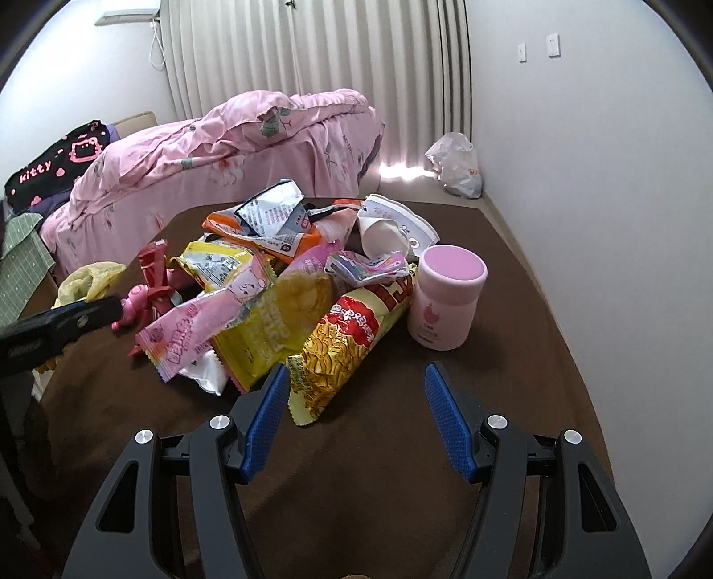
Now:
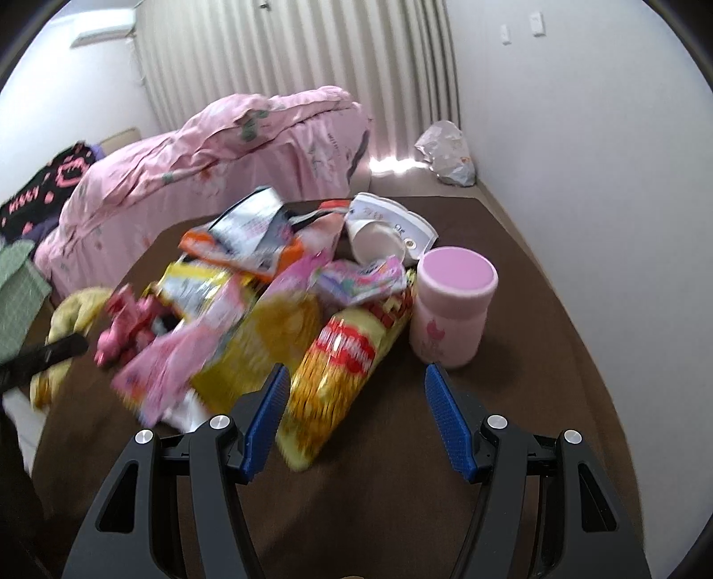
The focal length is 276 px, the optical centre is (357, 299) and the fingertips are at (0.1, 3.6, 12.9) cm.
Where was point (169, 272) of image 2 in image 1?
[190, 248]
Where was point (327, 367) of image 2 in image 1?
[337, 335]
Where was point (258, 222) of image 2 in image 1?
[280, 210]
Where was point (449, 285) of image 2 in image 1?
[446, 275]
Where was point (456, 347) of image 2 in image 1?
[448, 330]
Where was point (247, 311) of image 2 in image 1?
[268, 285]
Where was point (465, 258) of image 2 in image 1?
[460, 255]
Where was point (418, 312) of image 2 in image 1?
[417, 298]
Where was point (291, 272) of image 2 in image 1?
[309, 255]
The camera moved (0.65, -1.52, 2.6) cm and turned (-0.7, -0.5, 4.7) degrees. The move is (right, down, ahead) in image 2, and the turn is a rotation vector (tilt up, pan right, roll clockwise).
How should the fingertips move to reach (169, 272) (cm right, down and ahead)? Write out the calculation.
In image 1: (190, 248)
Lens distortion: too large to triangulate
Depth ≈ 21.1 cm
Right of the camera ≈ -17.4 cm
Down from the camera ≈ -2.5 cm
Offset = (right, down, depth) − fingertips = (-17.4, -2.5, 21.1) − (0.1, 3.6, 12.9) = (-17.5, -6.1, 8.2) cm
Between the fingers? no
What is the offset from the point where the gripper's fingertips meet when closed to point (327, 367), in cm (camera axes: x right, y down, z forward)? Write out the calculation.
In image 1: (337, 335)
Lens distortion: small
With the camera's turn undone = (337, 335) rotated by (0.7, 0.5, -4.7) degrees = (342, 333)
Shift in y = 333 − 367 = -34 px
Pixels from centre = 333 − 299 = 34 px
Depth = (focal length × move down − pixels from centre × move ahead) / shift = (276 × (-1.52) − 34 × 2.6) / (-34) = (-419.52 − 88.4) / (-34) = -507.92 / (-34) = 14.9 cm
Right of the camera = (x − centre x) × depth / focal length = (327 − 357) × 14.9 / 276 = -1.6 cm
Down from the camera = (y − centre y) × depth / focal length = (367 − 299) × 14.9 / 276 = 3.7 cm
Offset = (right, down, depth) − fingertips = (-1.6, 3.7, 14.9) − (0.1, 3.6, 12.9) = (-1.7, 0.1, 2.0) cm
Between the fingers? no
